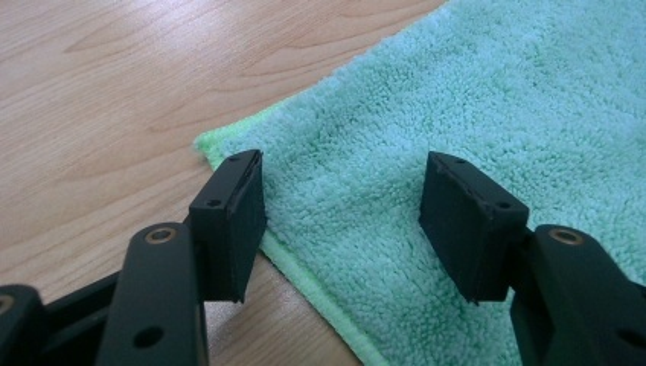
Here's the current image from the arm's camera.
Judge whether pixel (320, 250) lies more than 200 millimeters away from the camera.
no
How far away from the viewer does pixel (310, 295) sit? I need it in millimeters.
94 millimeters
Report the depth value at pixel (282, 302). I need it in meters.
0.097 meters
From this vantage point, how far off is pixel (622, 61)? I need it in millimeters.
125 millimeters
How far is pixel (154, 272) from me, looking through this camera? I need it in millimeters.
60 millimeters
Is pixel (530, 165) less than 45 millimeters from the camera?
no
